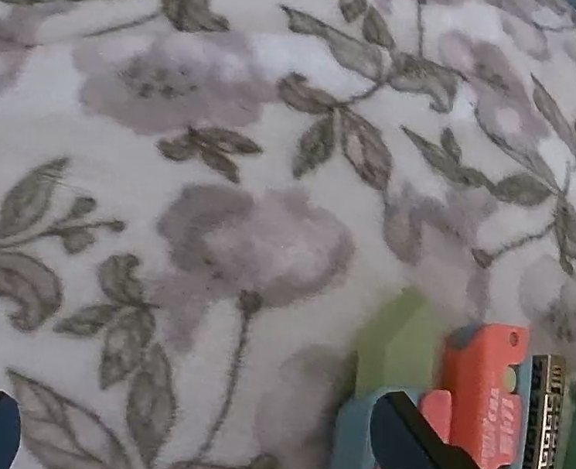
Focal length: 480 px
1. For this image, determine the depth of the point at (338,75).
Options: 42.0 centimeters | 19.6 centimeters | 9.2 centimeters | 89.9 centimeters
19.6 centimeters
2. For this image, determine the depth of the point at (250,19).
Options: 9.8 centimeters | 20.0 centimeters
20.0 centimeters
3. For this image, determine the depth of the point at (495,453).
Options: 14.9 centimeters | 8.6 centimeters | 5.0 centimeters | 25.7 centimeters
14.9 centimeters
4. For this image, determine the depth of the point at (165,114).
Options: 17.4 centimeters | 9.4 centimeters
17.4 centimeters
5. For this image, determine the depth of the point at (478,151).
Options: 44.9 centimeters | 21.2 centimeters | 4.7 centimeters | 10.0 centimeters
21.2 centimeters
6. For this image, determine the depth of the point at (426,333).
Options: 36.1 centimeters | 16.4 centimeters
16.4 centimeters
